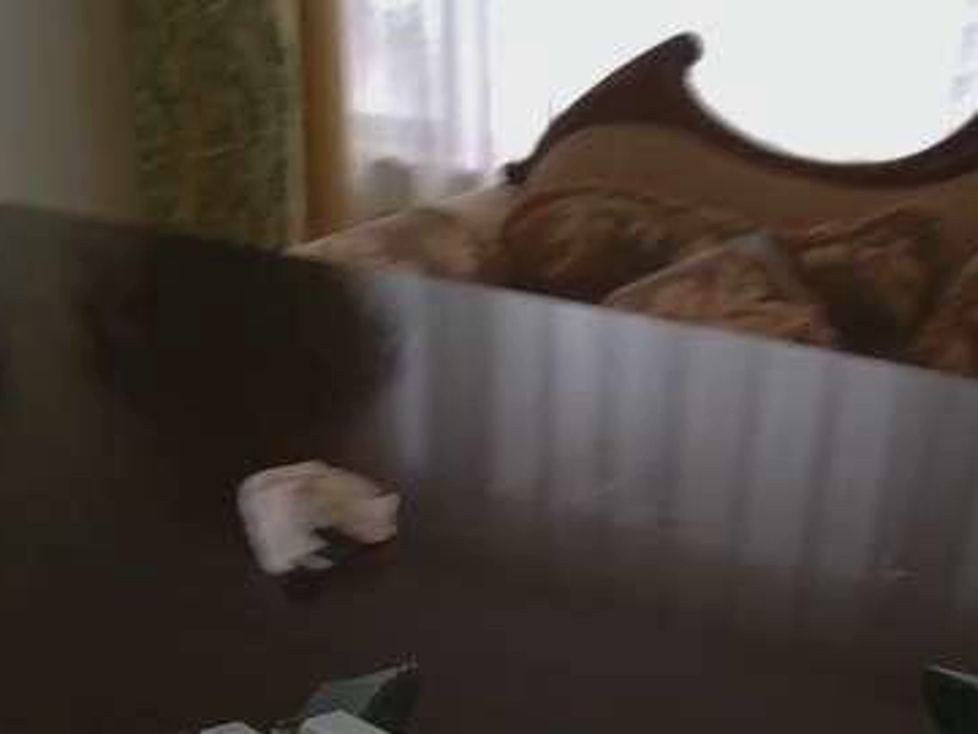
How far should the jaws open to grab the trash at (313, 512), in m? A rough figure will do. about 0.04 m
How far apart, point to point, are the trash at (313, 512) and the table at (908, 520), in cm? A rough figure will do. about 24 cm
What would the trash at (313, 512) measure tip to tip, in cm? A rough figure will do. about 6 cm
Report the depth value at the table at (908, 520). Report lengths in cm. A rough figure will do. about 45 cm
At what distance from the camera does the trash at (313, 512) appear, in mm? about 398 mm
